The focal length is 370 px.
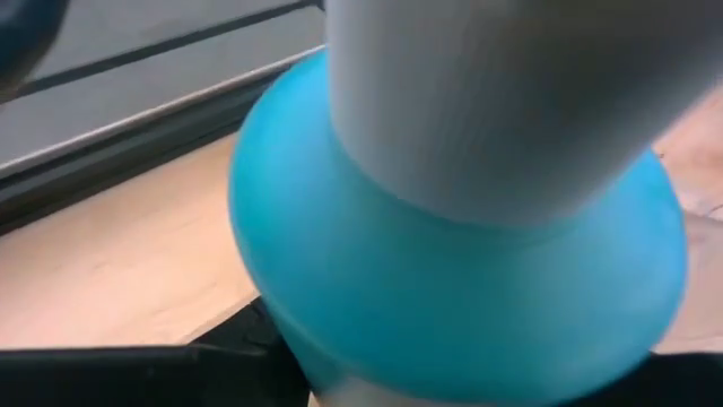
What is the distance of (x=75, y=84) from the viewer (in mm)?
1406

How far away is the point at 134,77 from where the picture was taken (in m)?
1.471

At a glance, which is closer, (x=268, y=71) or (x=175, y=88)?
(x=268, y=71)

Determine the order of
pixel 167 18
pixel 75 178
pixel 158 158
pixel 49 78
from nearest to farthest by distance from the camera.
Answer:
pixel 75 178 < pixel 158 158 < pixel 49 78 < pixel 167 18

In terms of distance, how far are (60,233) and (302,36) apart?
1806 mm

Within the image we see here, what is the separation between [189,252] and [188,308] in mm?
29

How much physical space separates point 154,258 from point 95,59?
1.785m

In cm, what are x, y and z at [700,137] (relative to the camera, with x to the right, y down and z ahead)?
(26.7, -5.5, 28.7)

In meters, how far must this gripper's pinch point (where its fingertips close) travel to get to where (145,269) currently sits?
0.132

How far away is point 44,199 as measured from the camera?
0.582 ft

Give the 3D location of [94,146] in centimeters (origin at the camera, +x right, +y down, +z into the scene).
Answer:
(-14.2, -3.2, 19.1)

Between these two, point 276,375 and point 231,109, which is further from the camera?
point 231,109

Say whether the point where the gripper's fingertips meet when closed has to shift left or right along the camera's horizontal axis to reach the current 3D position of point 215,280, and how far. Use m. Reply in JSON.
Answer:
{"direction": "left", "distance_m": 0.082}

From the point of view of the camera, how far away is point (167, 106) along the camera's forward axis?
0.212 m

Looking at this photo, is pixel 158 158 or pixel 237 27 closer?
pixel 158 158

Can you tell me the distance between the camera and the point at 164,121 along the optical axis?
20.7 centimetres

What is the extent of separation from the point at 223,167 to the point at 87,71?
5.588ft

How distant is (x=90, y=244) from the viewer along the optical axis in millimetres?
177

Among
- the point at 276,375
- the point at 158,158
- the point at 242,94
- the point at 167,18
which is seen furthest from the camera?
the point at 167,18

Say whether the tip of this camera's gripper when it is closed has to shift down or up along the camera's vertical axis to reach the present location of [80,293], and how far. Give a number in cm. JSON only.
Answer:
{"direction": "down", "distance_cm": 2.0}

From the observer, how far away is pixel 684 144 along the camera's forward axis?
280 millimetres

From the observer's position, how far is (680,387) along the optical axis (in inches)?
1.51

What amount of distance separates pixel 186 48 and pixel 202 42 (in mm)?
78

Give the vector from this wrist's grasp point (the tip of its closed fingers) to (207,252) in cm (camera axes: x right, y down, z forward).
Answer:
(-8.9, 0.4, 7.3)

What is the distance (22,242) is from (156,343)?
0.284ft

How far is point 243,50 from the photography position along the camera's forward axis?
1650mm

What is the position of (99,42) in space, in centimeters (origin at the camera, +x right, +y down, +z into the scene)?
(-114.2, -71.2, 156.5)
